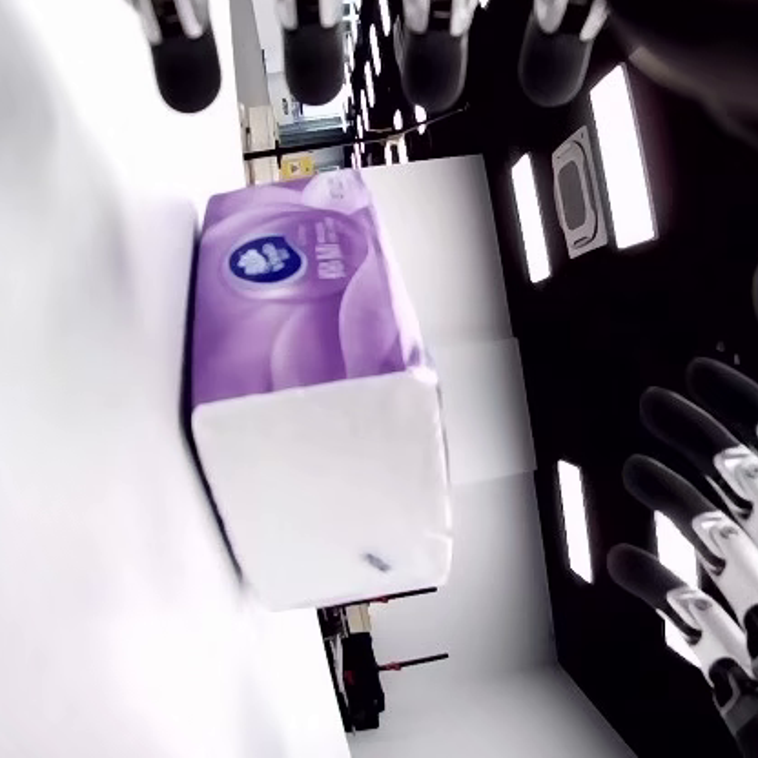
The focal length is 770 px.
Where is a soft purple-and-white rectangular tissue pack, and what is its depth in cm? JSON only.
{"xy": [317, 414], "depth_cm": 19.6}
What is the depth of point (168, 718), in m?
0.12
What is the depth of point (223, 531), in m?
0.23
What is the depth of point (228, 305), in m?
0.22
